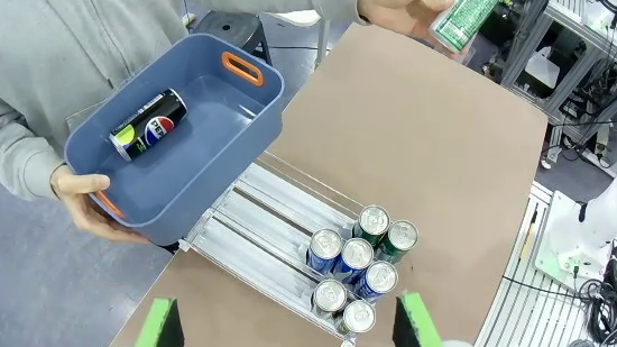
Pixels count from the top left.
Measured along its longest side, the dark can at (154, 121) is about 117 millimetres.
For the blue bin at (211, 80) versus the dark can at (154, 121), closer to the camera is the dark can.
